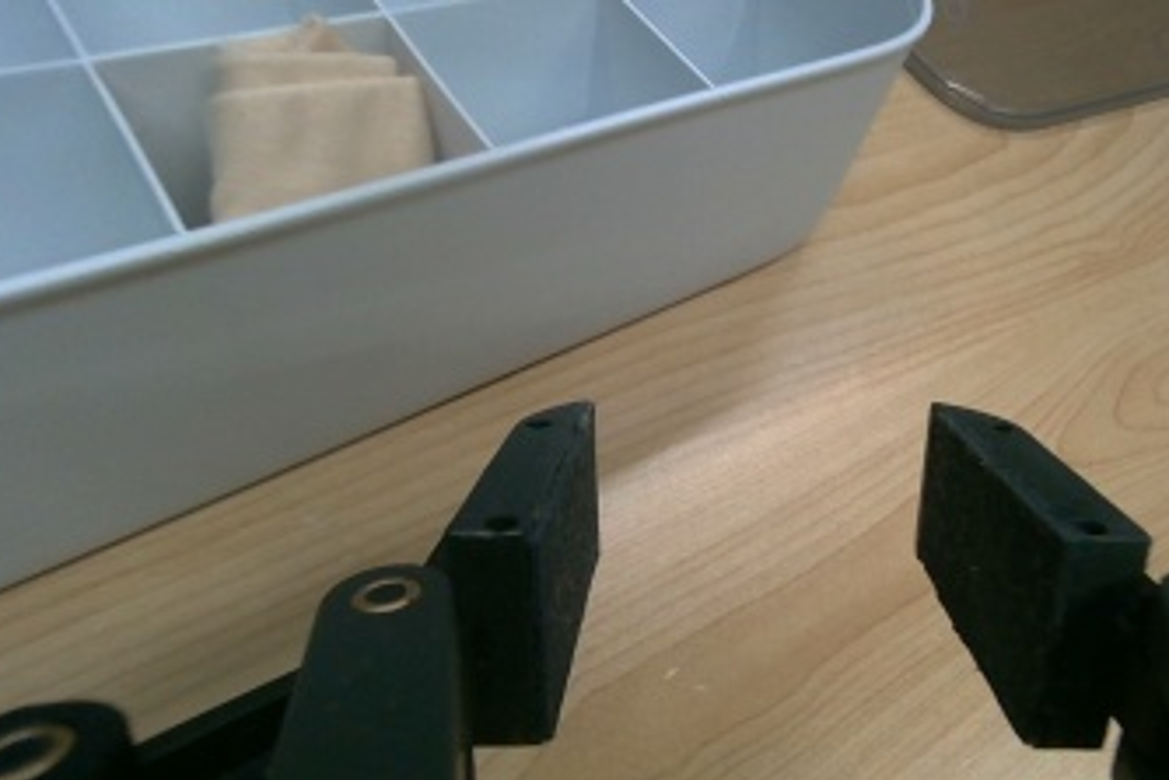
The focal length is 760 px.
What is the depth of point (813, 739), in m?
0.17
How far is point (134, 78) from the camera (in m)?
0.16
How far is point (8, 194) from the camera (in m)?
0.16
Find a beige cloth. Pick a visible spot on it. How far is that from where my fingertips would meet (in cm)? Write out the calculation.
Where the fingertips would meet: at (754, 470), depth ≈ 11.4 cm
Beige cloth: at (320, 131), depth ≈ 16.2 cm
Forward = object depth - fingertip depth = 16.2 - 11.4 = 4.8 cm
Right of the fingertips ≈ -8.9 cm
Down from the fingertips ≈ -7.0 cm
Total distance = √(forward² + right² + down²) = √(4.8² + (-8.9)² + (-7.0)²) = 12.3 cm
